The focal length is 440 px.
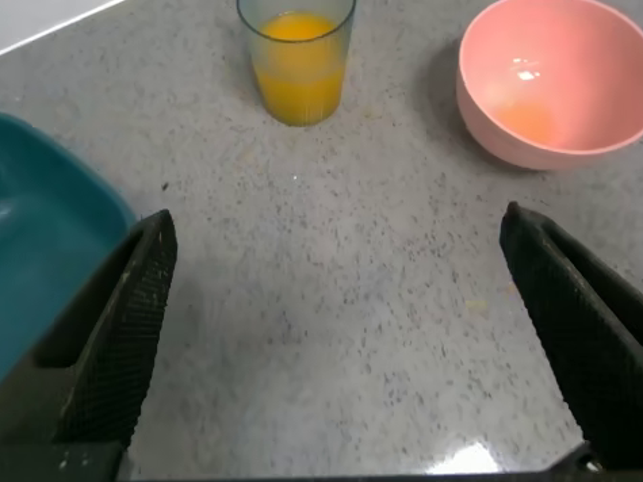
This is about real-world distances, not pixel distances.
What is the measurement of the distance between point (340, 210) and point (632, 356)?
29.2cm

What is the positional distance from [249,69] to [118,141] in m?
0.137

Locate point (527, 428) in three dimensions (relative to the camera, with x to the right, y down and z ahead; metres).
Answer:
(0.143, 0.130, 0.308)

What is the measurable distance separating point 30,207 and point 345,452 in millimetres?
315

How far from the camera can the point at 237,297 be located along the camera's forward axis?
338 millimetres

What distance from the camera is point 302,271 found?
344 millimetres

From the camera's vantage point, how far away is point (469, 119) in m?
0.333

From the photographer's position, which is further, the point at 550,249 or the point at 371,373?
the point at 371,373

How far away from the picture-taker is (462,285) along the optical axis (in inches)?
13.44

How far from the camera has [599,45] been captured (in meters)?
0.351

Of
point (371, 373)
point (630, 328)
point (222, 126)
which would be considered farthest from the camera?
point (222, 126)

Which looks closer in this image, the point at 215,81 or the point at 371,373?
the point at 371,373

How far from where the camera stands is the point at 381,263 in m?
0.347

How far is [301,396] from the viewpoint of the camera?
314 millimetres

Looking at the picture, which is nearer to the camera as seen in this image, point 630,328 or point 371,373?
point 630,328

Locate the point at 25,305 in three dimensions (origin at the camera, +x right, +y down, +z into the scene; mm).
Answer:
(-234, 51, 334)

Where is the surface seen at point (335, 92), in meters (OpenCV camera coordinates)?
(0.011, -0.121, 0.357)

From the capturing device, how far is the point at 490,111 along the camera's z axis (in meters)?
0.379

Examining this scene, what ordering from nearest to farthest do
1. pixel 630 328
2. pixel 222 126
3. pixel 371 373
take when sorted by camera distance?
pixel 630 328 < pixel 371 373 < pixel 222 126

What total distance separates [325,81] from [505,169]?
0.169m

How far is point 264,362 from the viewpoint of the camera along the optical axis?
32.2 centimetres

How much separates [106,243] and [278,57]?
7.64 inches
